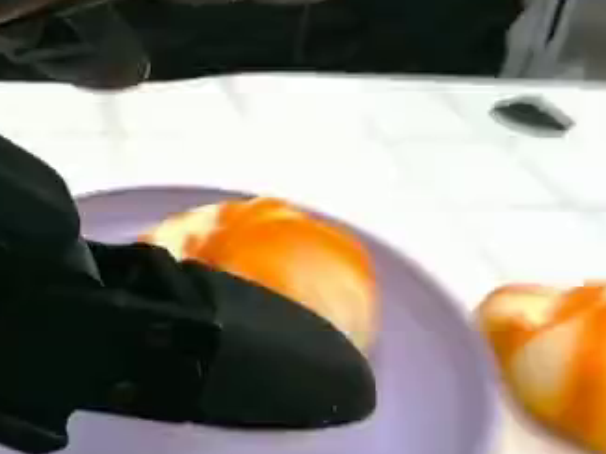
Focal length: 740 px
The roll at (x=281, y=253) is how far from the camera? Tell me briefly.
I'd say 0.271 metres.

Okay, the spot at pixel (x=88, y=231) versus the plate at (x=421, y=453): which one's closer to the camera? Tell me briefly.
The plate at (x=421, y=453) is nearer.

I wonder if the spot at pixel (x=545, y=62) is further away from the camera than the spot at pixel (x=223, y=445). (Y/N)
Y.

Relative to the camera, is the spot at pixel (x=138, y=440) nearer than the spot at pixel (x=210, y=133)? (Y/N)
Y.

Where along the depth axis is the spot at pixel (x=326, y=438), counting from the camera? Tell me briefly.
Estimated at 0.261 metres.

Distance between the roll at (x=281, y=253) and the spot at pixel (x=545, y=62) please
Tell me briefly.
Close to 0.801 metres.

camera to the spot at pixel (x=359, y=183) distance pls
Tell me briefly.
0.443 metres from the camera.

